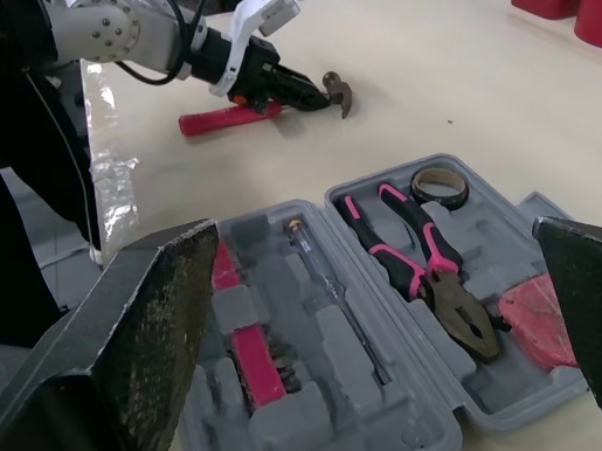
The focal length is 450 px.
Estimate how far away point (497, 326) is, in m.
0.259
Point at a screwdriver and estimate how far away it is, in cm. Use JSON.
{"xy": [316, 263], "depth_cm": 30.1}
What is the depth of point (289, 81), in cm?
43.8
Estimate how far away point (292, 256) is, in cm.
30.8
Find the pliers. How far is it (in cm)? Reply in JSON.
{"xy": [458, 311], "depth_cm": 26.4}
